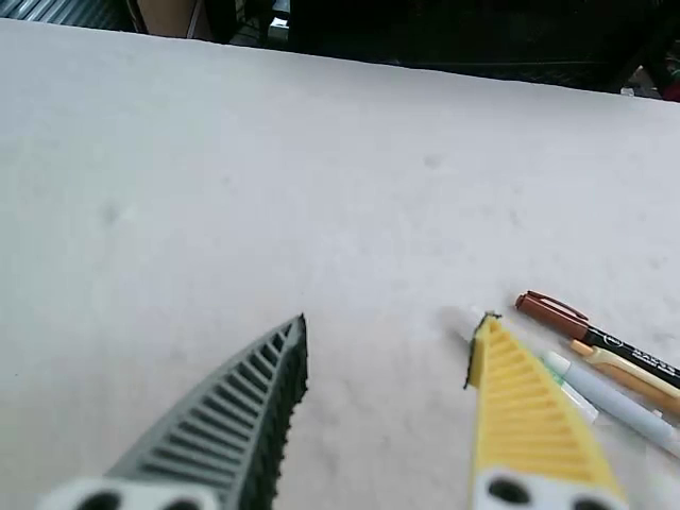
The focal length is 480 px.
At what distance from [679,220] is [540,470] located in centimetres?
35.0

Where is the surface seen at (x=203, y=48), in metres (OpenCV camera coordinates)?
(-0.125, -0.189, 0.441)

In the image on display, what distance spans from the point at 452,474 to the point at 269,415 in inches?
6.68

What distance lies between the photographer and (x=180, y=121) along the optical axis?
1.243 ft

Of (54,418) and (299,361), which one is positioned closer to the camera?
(299,361)

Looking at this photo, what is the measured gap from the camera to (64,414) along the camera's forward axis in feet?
0.78

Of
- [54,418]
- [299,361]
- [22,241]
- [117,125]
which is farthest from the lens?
[117,125]

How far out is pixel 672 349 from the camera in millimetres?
286

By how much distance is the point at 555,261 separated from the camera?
1.052 ft

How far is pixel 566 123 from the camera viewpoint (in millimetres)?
413

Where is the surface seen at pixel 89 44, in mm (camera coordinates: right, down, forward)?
(-226, -191, 435)

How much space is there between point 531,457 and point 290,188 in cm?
27.8

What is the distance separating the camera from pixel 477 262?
31.5 cm

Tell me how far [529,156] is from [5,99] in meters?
0.42

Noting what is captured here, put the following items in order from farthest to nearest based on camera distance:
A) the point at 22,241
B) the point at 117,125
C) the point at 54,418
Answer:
the point at 117,125 → the point at 22,241 → the point at 54,418

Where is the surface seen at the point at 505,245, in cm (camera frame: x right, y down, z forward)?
(11.2, -0.6, 32.6)

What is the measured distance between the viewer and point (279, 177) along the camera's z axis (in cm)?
34.9

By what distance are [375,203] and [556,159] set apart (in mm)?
159

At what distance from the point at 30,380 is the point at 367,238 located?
8.11 inches

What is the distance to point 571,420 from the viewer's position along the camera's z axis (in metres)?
0.09

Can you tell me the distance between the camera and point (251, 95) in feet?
1.33

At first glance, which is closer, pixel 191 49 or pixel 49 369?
pixel 49 369

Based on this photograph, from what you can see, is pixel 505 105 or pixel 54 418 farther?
pixel 505 105
